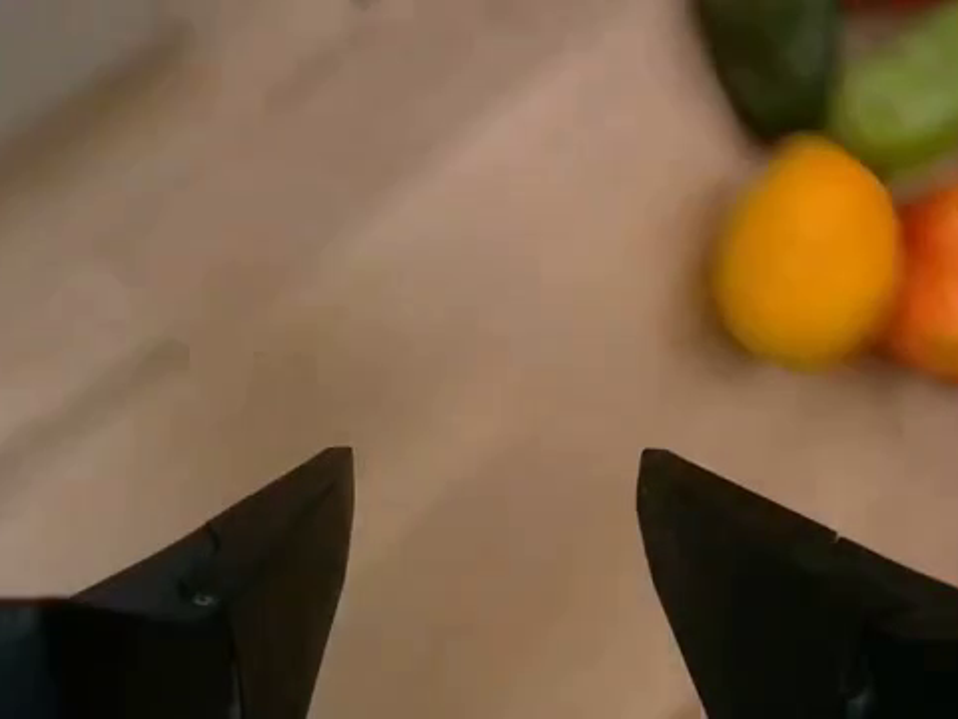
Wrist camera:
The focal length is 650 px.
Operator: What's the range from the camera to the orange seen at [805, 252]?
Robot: About 234 mm.
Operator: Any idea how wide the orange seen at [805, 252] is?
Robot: About 76 mm.
